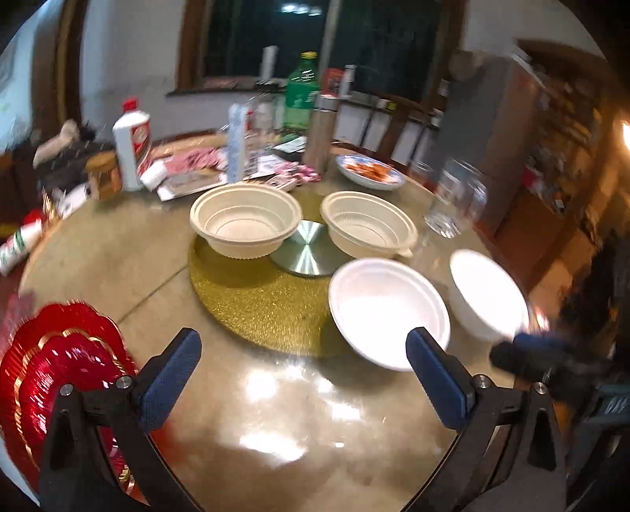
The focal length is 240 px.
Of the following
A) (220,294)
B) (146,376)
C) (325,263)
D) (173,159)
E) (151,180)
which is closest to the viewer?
(146,376)

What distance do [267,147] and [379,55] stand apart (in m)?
1.531

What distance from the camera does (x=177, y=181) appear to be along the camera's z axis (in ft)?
1.299

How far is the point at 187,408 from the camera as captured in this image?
0.583 ft

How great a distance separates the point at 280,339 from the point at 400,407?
0.157 metres

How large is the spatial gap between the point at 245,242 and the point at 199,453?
0.737 ft

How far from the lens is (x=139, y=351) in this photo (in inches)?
7.96

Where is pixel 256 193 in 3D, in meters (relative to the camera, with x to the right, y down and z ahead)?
(-0.089, -0.095, 0.356)

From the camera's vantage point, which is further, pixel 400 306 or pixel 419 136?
pixel 419 136

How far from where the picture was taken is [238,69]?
1.219 m

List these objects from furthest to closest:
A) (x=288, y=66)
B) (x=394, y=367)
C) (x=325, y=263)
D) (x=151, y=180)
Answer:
1. (x=288, y=66)
2. (x=151, y=180)
3. (x=325, y=263)
4. (x=394, y=367)

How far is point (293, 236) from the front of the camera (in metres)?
0.357

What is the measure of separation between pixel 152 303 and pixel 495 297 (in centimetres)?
49.5

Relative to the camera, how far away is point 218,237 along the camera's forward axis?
0.250 meters

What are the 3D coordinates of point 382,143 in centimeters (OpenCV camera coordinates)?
(41.5, -67.9, 132.5)

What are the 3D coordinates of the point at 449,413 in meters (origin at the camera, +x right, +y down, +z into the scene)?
(0.050, 0.057, 0.065)

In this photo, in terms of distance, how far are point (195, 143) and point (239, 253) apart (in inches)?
23.50

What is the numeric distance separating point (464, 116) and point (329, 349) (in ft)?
5.569

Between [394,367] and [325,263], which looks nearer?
[394,367]

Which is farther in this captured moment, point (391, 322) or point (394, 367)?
point (391, 322)

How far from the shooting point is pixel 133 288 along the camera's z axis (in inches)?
10.10

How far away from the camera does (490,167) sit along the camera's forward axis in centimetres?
114.6

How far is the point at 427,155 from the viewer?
1.648 meters
